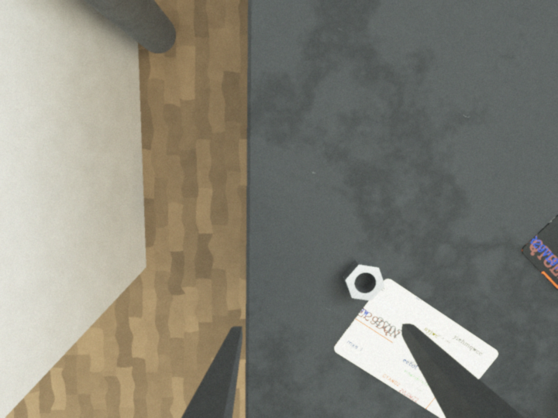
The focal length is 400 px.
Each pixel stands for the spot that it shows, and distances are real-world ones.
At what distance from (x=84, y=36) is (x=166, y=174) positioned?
0.405 metres

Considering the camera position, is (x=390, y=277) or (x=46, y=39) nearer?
(x=390, y=277)

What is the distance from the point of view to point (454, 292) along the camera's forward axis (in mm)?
234

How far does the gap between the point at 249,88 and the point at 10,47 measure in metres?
0.439

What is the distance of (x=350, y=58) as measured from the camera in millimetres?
210

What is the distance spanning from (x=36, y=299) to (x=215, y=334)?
62.1 centimetres

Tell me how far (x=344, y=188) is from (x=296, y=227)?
3.4cm

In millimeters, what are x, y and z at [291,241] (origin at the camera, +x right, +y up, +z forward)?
(7, -19, 225)

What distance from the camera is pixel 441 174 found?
0.727ft

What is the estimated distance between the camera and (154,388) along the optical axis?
1.132m

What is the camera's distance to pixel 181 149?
1.023 m

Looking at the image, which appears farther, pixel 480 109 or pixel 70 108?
pixel 70 108

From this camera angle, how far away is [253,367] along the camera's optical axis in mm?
237

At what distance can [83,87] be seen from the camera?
68.6 centimetres

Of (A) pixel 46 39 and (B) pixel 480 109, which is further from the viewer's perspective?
(A) pixel 46 39

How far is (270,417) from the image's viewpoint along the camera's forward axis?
0.797 feet

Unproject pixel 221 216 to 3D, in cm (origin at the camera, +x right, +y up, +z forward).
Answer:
(-15.2, -1.9, 105.5)
